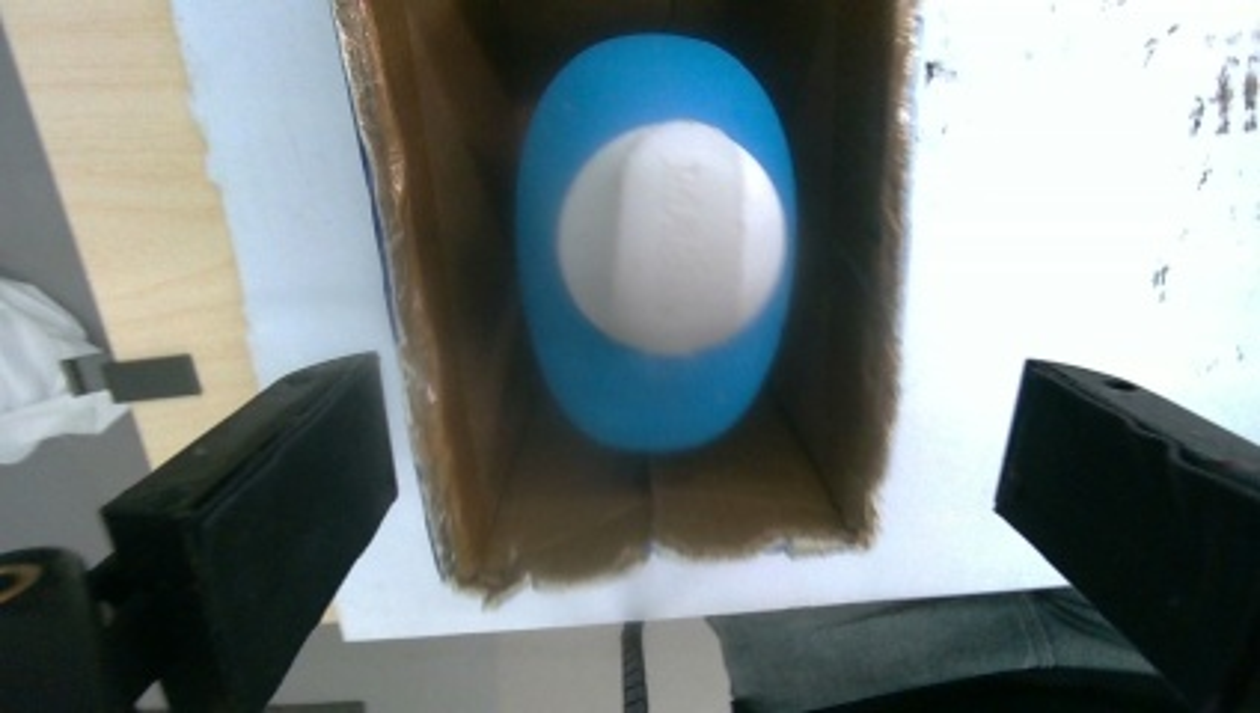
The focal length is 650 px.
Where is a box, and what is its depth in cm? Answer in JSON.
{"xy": [554, 509], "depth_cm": 16.4}
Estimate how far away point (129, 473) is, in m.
1.065
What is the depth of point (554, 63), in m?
0.261
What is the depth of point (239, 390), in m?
0.323
